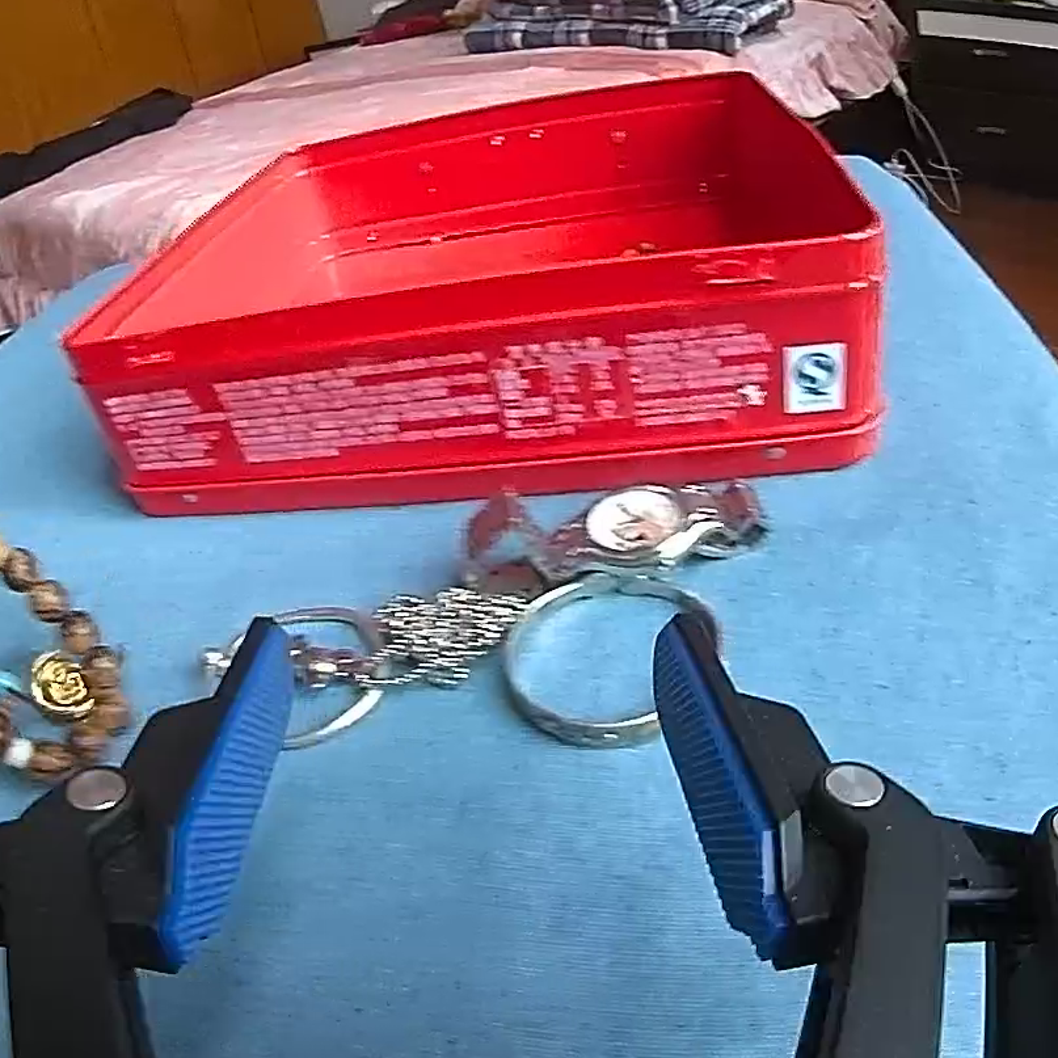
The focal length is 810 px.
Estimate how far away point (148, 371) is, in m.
0.23
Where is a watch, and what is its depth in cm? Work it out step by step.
Pixel: (643, 527)
Endpoints: (465, 543), (765, 528)
Span in pixels = sqrt((765 - 465)^2 + (543 - 528)^2) = 300 px
Physical span ≈ 7.4 cm
Distance from the camera = focal length * physical span / span in pixels = 810 * 7.4 / 300 = 20.0 cm
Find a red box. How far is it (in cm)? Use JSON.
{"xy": [628, 285], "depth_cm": 19.0}
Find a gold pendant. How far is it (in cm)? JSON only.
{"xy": [60, 687], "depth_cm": 18.1}
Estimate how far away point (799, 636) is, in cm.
16.6
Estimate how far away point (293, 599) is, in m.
0.21
